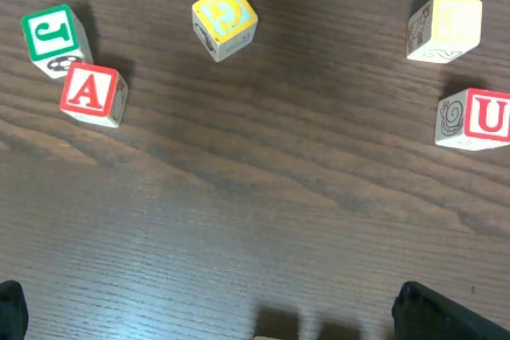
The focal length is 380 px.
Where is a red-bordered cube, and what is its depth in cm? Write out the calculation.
Position in the image: (96, 89)
Endpoints: (89, 121), (100, 66)
Apparent span = sqrt((100 - 89)**2 + (121 - 66)**2) = 56 px
Physical span ~ 3.3 cm
Distance from the camera = focal length * physical span / apparent span = 380 * 3.3 / 56 = 22.4 cm
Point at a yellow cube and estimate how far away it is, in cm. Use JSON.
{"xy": [444, 35], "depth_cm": 22.6}
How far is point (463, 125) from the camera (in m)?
0.222
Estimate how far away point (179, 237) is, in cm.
24.6
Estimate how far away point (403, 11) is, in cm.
25.9
